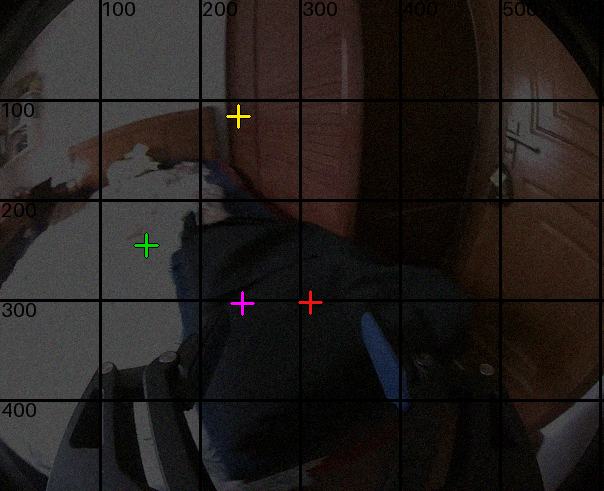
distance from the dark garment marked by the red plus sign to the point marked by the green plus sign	70.0 cm
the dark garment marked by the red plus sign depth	18.6 cm
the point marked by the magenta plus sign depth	19.6 cm
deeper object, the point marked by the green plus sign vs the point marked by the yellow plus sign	The point marked by the yellow plus sign
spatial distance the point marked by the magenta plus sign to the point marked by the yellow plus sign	141.6 cm
